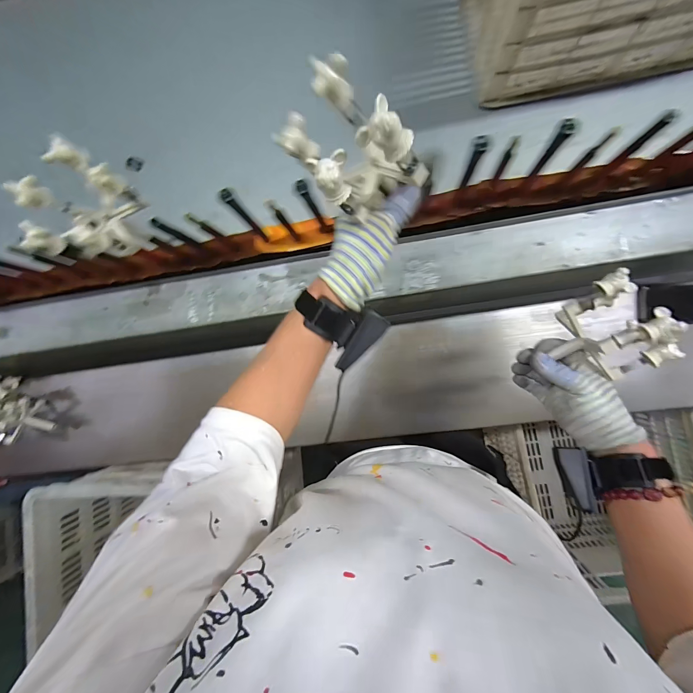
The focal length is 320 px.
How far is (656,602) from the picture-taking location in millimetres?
307

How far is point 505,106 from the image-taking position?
0.527 meters

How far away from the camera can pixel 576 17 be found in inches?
15.63

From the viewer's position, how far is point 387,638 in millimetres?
166

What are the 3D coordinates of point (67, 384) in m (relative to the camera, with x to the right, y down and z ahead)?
(-0.734, 0.099, 0.830)

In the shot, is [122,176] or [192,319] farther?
[122,176]

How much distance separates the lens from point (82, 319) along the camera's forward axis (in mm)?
617

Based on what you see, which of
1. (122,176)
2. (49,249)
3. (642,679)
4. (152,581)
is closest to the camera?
(642,679)

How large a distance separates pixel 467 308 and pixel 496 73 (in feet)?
1.250

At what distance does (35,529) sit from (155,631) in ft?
2.483

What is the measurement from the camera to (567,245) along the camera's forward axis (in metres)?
0.512

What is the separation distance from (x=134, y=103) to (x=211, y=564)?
139.7 centimetres

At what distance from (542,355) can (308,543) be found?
1.196ft

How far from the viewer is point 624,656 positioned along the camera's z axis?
161 mm

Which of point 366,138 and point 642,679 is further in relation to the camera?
point 366,138

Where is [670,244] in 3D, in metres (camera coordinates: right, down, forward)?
(0.498, -0.157, 0.485)

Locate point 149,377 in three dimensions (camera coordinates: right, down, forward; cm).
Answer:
(-62.3, 9.8, 100.2)

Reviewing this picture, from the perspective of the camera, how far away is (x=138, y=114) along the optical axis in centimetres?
107.2

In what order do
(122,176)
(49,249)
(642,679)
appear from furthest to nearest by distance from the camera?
1. (122,176)
2. (49,249)
3. (642,679)

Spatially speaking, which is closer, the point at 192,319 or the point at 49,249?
the point at 49,249

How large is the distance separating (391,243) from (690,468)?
1131mm

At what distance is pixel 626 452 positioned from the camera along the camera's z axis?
1.147 feet

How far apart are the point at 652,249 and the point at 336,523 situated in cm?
60.7
